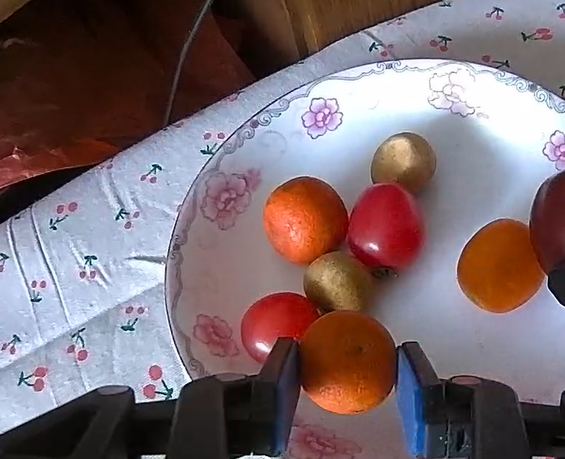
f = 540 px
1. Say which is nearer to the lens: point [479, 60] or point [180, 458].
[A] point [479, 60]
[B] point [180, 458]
B
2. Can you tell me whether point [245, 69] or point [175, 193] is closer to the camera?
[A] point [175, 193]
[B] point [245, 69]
A
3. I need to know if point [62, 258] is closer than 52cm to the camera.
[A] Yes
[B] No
A
